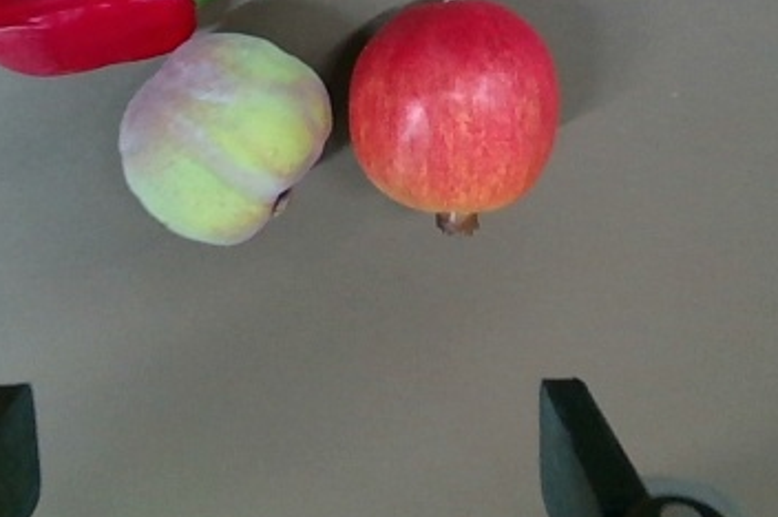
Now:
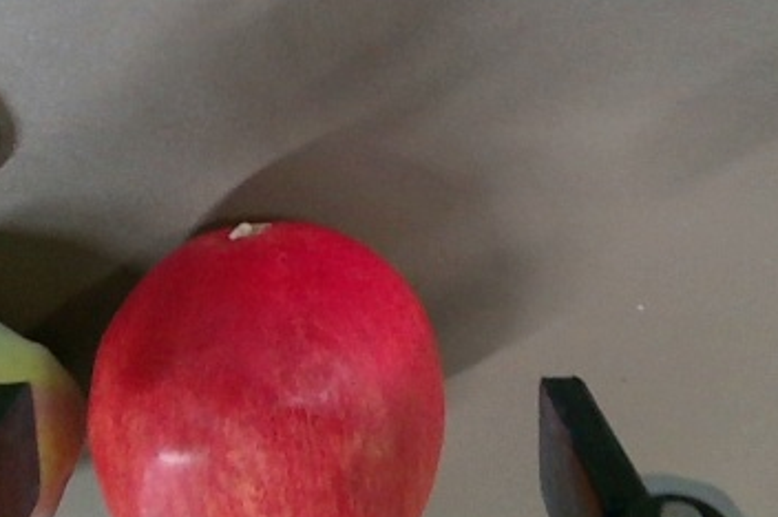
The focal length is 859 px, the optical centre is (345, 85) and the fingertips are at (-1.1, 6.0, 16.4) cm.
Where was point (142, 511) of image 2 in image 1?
[399, 129]
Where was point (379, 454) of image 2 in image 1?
[532, 113]
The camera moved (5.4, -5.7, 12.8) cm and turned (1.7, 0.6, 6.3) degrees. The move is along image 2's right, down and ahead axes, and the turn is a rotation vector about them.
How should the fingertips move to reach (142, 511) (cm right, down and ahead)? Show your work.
Match in image 1: (399, 129)
Lens distortion: small
Without the rotation = (399, 129) rotated by (-1.7, -0.6, -6.3) degrees = (396, 149)
Disparity in y = 149 - 511 = -362 px
Pixels from centre = 149 - 85 = 64 px
Depth = (focal length * move down - pixels from centre * move ahead) / disparity = (859 * (-5.7) - 64 * 12.8) / (-362) = (-4896.3 - 819.2) / (-362) = -5715.5 / (-362) = 15.8 cm
Right of the camera = (x - centre x) * depth / focal length = (142 - 345) * 15.8 / 859 = -3.7 cm
Down from the camera = (y - centre y) * depth / focal length = (511 - 85) * 15.8 / 859 = 7.8 cm
Offset = (right, down, depth) - fingertips = (-3.7, 7.8, 15.8) - (-1.1, 6.0, 16.4) = (-2.6, 1.8, -0.6) cm
Between the fingers? no
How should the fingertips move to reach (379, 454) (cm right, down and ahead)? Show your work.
Match in image 1: (532, 113)
Lens distortion: small
Without the rotation = (532, 113) rotated by (-1.7, -0.6, -6.3) degrees = (526, 118)
Disparity in y = 118 - 454 = -336 px
Pixels from centre = 118 - 85 = 33 px
Depth = (focal length * move down - pixels from centre * move ahead) / disparity = (859 * (-5.7) - 33 * 12.8) / (-336) = (-4896.3 - 422.4) / (-336) = -5318.7 / (-336) = 15.8 cm
Right of the camera = (x - centre x) * depth / focal length = (379 - 345) * 15.8 / 859 = 0.6 cm
Down from the camera = (y - centre y) * depth / focal length = (454 - 85) * 15.8 / 859 = 6.8 cm
Offset = (right, down, depth) - fingertips = (0.6, 6.8, 15.8) - (-1.1, 6.0, 16.4) = (1.7, 0.8, -0.6) cm
Between the fingers? yes
